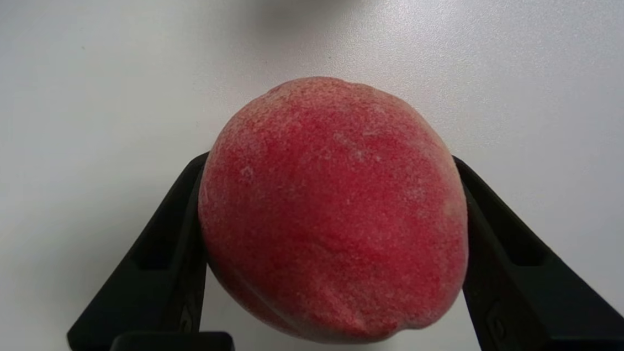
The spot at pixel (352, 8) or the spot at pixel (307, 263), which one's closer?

spot at pixel (307, 263)

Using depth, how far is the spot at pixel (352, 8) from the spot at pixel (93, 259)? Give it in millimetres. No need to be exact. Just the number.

142

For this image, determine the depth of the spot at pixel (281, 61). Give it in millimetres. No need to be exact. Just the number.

135

